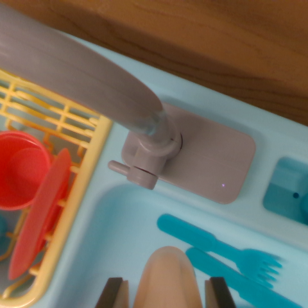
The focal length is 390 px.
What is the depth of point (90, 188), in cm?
27.7
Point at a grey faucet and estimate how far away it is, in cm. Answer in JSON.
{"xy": [146, 151], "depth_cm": 22.1}
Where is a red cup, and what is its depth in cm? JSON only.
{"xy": [7, 170], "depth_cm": 33.0}
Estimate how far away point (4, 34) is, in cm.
10.9
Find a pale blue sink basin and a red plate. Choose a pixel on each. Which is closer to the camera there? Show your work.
Pale blue sink basin: pixel (120, 225), depth ~ 33.6 cm
Red plate: pixel (40, 215), depth ~ 25.1 cm
Depths: 25.1 < 33.6
Answer: red plate
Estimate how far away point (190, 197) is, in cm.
27.4
